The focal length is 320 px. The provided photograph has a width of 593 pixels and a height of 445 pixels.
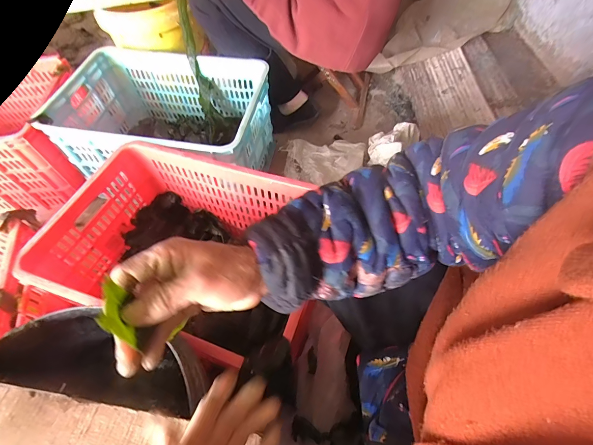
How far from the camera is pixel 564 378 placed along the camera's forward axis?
0.140 m

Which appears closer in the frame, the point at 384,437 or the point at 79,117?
the point at 384,437

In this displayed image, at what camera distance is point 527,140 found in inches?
8.09

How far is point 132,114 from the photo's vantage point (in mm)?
1168

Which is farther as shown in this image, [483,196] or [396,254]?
[396,254]

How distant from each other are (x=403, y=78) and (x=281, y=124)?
704 millimetres

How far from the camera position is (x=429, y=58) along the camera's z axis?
4.919ft

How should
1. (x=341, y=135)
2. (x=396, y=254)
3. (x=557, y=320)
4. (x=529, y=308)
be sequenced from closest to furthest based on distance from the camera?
(x=557, y=320), (x=529, y=308), (x=396, y=254), (x=341, y=135)

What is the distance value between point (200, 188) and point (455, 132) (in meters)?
0.618

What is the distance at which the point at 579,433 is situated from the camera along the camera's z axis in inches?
5.33

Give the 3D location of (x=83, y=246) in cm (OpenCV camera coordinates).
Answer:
(-46.9, 5.2, 69.9)

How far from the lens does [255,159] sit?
93.6cm

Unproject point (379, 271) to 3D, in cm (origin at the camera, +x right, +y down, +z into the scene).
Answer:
(7.7, 4.5, 29.3)

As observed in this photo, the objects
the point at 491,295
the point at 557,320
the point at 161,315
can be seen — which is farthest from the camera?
the point at 161,315

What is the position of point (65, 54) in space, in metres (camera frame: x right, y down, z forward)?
(-1.090, -0.795, 1.504)

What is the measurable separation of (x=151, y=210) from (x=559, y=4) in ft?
6.092

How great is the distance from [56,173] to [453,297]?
1023 millimetres

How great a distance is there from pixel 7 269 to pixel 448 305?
710 millimetres

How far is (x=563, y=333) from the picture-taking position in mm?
140

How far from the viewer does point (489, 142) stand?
0.248 meters

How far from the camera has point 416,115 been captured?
4.223ft

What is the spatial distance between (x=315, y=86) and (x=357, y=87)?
22.4 centimetres

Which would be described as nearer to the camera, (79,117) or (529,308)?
(529,308)
